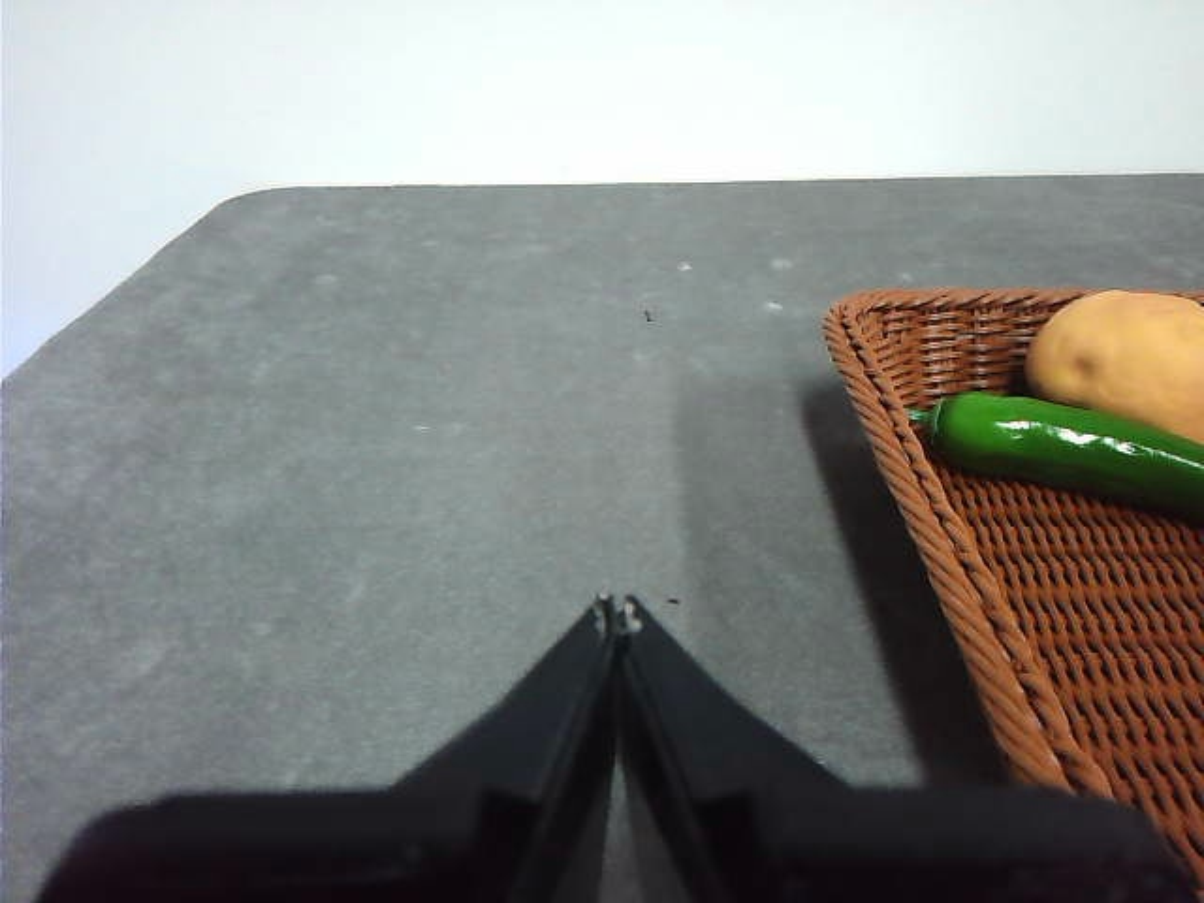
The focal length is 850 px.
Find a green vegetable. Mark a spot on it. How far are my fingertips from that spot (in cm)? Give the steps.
Where the fingertips would meet: at (615, 625), depth: about 13.3 cm
Green vegetable: at (1013, 437), depth: about 33.6 cm
Forward = object depth - fingertip depth = 33.6 - 13.3 = 20.3 cm
Right of the fingertips: about 15.6 cm
Down from the fingertips: about -3.3 cm
Distance = sqrt(forward^2 + right^2 + down^2) = sqrt(20.3^2 + 15.6^2 + (-3.3)^2) = 25.8 cm
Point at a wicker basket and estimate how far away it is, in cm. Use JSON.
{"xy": [1067, 591], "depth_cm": 29.6}
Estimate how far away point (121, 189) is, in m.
0.727
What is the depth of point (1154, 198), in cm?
69.5
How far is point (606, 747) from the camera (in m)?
0.113
